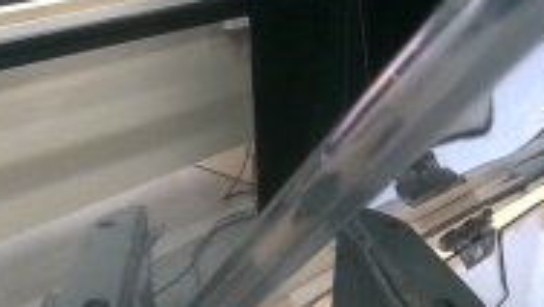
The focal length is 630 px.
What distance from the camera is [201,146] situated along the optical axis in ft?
5.702

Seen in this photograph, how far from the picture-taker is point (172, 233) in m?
1.877

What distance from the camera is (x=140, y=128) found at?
62.03 inches

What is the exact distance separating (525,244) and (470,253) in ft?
0.124

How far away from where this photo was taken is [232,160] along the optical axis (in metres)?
2.138

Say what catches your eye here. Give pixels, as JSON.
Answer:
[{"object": "lid", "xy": [464, 59]}]

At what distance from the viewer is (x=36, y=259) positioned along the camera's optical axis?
5.668ft

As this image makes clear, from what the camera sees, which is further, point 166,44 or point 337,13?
point 166,44

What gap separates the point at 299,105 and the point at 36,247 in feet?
3.018

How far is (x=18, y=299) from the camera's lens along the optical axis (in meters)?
1.547

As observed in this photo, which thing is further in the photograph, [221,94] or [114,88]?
[221,94]

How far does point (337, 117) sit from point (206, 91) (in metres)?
0.416

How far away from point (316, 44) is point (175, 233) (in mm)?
775

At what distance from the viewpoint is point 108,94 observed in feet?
4.855

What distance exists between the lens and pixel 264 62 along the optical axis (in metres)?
1.341

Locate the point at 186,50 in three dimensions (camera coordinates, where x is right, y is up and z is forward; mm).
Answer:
(-222, 259, 1621)

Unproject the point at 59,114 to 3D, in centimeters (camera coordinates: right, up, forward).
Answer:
(-48.6, 9.0, 139.8)
